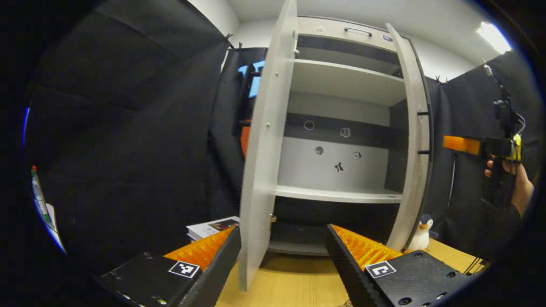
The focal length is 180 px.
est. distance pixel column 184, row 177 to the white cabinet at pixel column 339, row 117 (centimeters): 80.1
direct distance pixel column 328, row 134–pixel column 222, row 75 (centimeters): 81.5
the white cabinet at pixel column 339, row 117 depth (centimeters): 68.7
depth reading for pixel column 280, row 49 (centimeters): 24.2
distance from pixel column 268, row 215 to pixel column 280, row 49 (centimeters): 37.3
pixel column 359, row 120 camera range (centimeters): 67.4
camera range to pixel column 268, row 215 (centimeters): 36.2
